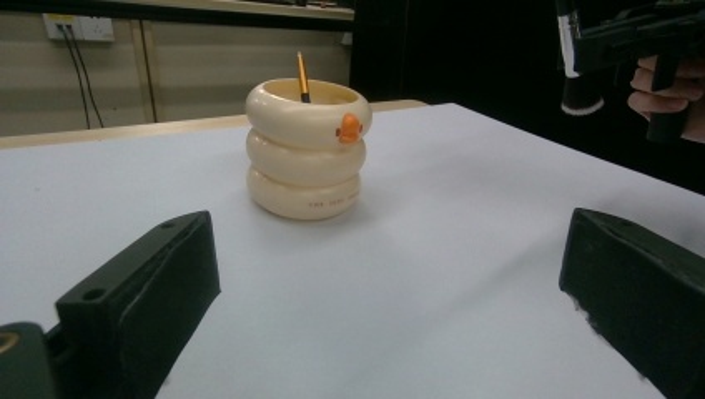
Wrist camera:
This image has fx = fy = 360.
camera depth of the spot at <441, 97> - 1410 millimetres
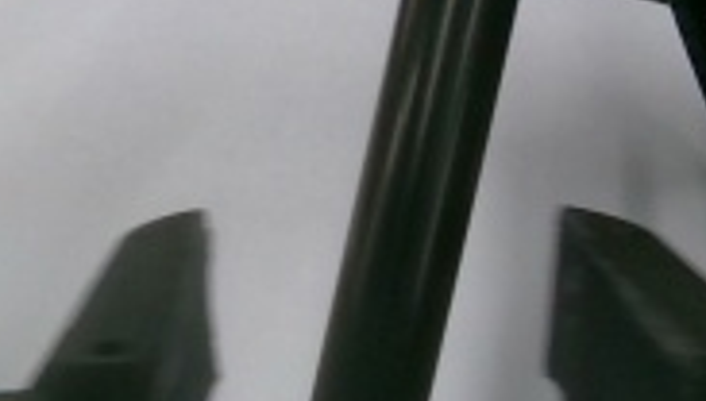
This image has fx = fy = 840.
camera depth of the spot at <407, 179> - 76 millimetres
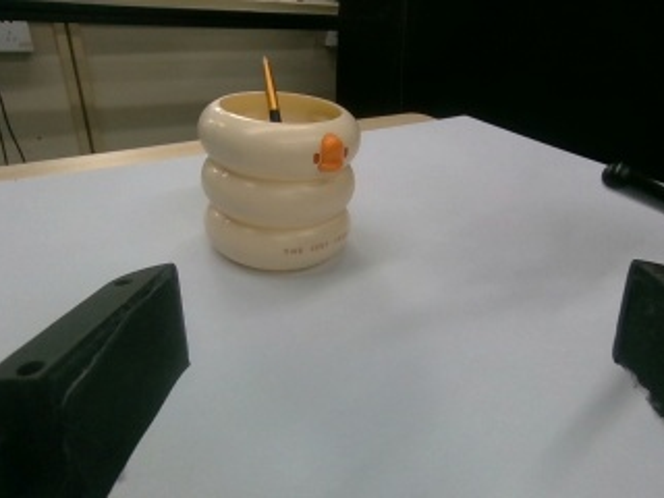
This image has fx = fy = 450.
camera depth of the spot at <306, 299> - 282 millimetres
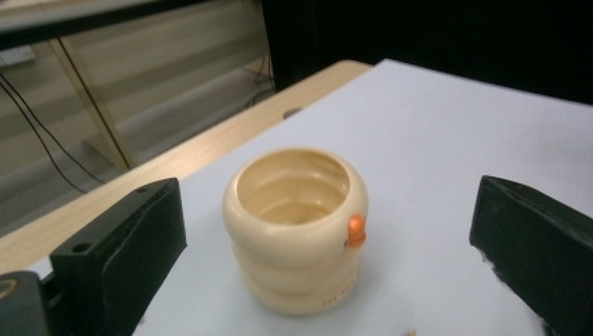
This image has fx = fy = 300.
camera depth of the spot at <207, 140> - 468 millimetres
